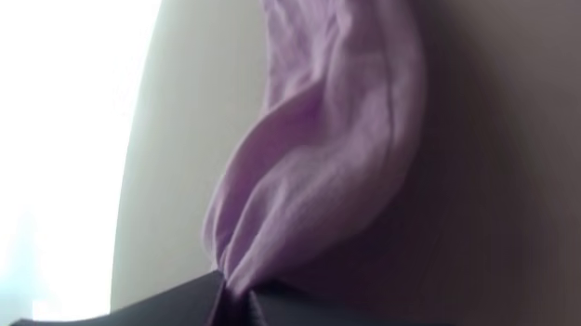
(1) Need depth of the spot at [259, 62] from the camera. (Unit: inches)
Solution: 10.4
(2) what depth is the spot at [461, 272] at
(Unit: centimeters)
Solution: 12.7
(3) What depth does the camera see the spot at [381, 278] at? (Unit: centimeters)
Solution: 15.3
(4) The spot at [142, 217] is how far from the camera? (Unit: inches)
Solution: 14.6
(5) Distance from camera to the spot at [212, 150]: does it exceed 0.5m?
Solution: No.
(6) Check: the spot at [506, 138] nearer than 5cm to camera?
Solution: No.
